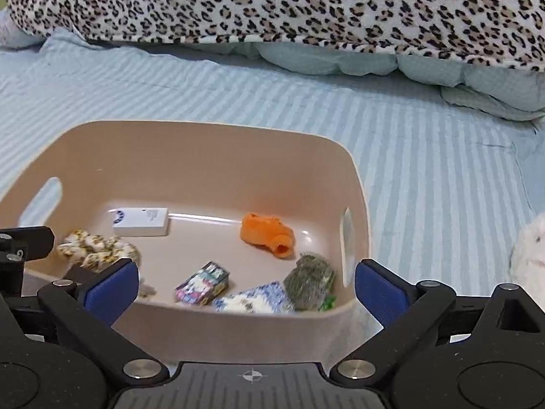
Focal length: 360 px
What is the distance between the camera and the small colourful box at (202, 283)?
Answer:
31.7 centimetres
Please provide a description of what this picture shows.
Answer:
A two-jawed gripper with blue pads is positioned before a beige plastic container holding several small objects, which rests on a pale blue striped fabric surface with a spotted textile behind it.
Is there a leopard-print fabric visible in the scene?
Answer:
Yes, there is.
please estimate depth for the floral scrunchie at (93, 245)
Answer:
34.6 centimetres
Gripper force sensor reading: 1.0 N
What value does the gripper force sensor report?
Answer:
The gripper force sensor reports 1.0 N.
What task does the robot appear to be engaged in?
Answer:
The robot appears to be picking up or sorting small items in a plastic container.
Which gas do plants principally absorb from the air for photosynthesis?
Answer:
Carbon dioxide
